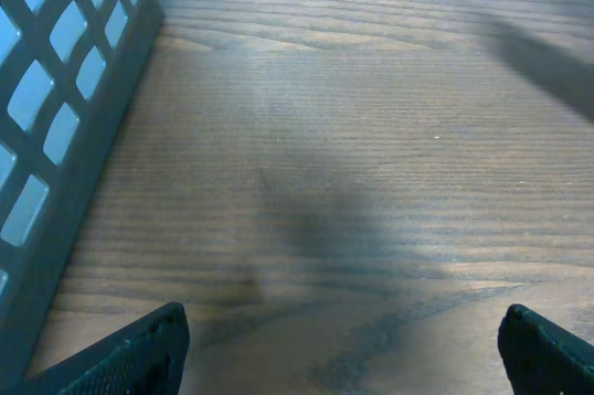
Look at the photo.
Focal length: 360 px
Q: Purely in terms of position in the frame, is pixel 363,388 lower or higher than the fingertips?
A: Pixel 363,388 is lower in the frame.
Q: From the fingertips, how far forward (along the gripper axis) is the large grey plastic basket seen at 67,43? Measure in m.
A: 0.088 m.
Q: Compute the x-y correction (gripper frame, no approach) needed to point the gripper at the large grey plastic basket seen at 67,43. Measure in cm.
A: Go 11.2 cm to the left and 6.5 cm up.
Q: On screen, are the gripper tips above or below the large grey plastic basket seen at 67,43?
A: The gripper tips appear below the large grey plastic basket seen at 67,43 in the frame.
